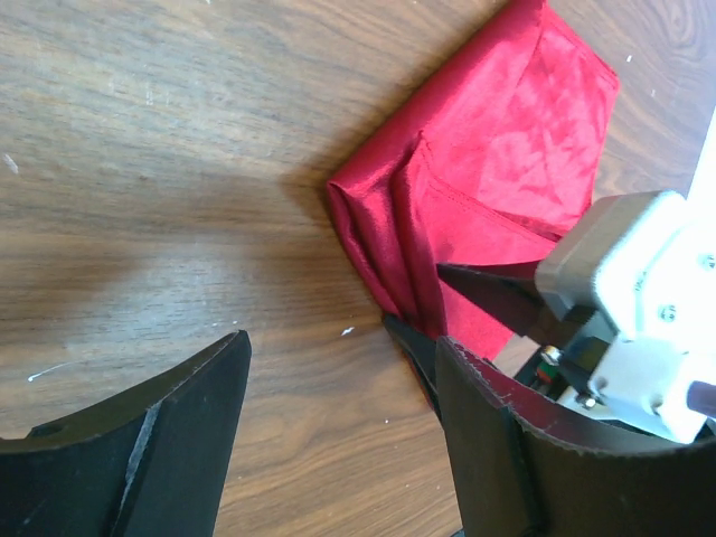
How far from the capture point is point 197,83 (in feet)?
0.560

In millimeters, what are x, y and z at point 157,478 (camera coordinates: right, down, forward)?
(-40, 39, 83)

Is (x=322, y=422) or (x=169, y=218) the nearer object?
(x=169, y=218)

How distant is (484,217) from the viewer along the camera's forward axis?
31.9 cm

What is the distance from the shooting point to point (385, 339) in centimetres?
28.4

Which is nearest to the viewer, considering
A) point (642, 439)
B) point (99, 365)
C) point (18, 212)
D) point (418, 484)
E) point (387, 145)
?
point (642, 439)

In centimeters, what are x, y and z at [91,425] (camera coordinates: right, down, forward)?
(-4.6, 2.6, 7.3)

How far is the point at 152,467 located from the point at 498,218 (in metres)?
0.297

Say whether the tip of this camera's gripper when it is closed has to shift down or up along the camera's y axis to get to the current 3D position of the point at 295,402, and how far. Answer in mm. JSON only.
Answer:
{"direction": "down", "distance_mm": 49}

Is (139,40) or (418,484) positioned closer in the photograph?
(139,40)

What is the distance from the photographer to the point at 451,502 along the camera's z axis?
404 mm

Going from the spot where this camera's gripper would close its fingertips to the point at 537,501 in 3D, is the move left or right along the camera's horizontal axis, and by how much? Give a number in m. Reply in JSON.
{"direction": "right", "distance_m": 0.034}

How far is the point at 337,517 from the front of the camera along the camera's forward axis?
299 mm

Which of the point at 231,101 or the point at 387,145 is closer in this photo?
the point at 231,101

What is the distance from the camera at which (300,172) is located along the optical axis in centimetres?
21.1

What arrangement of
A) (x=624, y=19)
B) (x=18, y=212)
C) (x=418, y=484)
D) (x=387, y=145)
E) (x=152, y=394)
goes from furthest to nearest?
1. (x=624, y=19)
2. (x=418, y=484)
3. (x=387, y=145)
4. (x=18, y=212)
5. (x=152, y=394)

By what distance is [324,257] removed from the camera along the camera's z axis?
0.769 feet

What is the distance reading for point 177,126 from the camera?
0.170 metres

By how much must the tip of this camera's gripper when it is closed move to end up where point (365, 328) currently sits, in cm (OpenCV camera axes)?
(0.8, 1.0, 12.1)

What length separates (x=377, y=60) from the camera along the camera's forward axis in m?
0.224

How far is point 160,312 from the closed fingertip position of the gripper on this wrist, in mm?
87

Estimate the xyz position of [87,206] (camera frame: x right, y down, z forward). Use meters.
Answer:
(-0.101, -0.024, 0.157)

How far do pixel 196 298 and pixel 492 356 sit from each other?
0.243 m

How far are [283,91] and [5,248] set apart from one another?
122 mm

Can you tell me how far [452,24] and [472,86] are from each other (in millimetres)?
41

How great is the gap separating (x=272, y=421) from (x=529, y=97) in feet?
0.925

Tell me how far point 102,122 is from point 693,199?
820 mm
